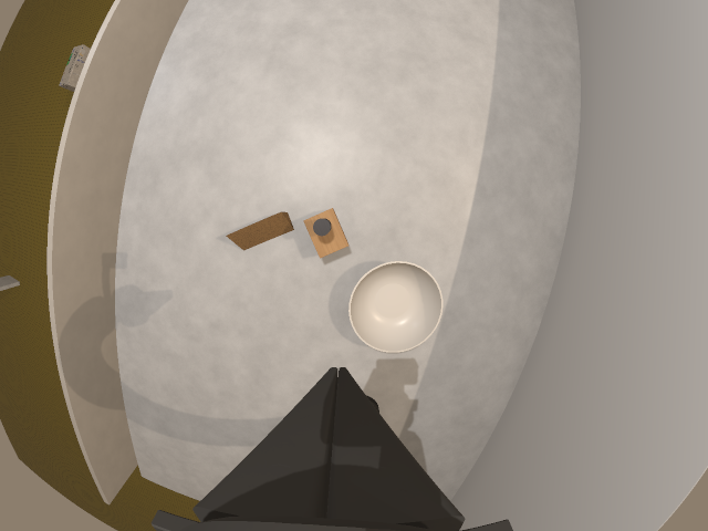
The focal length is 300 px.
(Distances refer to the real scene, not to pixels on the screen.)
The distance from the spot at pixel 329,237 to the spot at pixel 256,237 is 13 centimeters.
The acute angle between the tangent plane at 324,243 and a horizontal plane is 0 deg.
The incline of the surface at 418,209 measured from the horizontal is 0 deg.
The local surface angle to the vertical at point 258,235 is 30 deg.
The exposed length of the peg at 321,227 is 4 centimeters.
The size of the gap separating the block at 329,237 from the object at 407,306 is 5 centimeters.
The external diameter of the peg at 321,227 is 3 centimeters.
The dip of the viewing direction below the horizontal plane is 80 deg.
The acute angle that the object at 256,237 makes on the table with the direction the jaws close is 20 deg.
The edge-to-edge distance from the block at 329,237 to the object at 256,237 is 3 centimeters.
